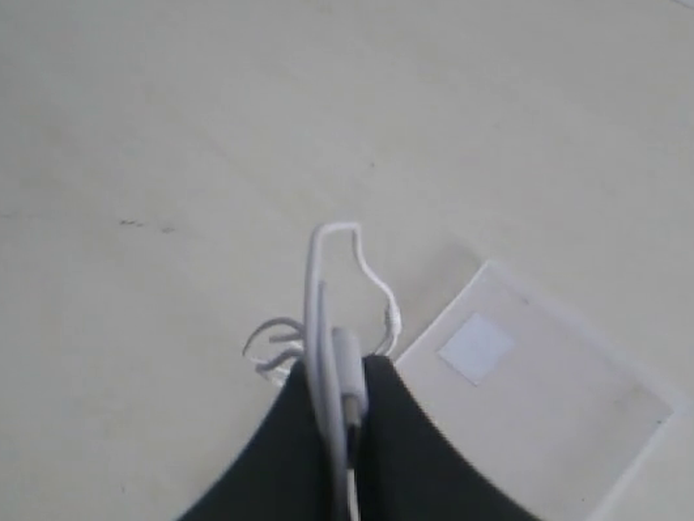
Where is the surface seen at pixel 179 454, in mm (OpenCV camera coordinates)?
(-81, 94, 317)

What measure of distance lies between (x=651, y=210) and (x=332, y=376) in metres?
0.30

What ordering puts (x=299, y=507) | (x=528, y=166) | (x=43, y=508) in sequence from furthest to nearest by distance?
(x=528, y=166), (x=43, y=508), (x=299, y=507)

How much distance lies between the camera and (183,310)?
352mm

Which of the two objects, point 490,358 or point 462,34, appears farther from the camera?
point 462,34

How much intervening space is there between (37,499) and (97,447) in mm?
34

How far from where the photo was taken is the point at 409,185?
376 millimetres

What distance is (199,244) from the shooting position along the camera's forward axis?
1.214 ft

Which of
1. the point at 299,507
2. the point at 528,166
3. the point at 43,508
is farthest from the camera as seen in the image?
the point at 528,166

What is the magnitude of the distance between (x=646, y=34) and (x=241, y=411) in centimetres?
33.7

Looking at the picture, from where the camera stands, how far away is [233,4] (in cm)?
45.9

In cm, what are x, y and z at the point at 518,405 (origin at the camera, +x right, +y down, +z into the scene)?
(8.1, 6.8, 31.4)

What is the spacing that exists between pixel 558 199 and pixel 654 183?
0.172 ft

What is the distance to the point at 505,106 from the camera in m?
0.40

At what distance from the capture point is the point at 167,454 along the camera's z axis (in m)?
0.32

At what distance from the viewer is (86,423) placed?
0.33 m

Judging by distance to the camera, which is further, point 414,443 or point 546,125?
point 546,125

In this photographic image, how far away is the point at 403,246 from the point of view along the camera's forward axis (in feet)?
1.17

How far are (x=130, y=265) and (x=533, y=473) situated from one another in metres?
0.24

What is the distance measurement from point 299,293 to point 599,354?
0.15 m

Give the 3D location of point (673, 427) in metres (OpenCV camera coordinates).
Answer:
(0.149, 0.075, 0.304)

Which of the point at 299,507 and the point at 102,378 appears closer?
the point at 299,507

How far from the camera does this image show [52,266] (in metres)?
0.37
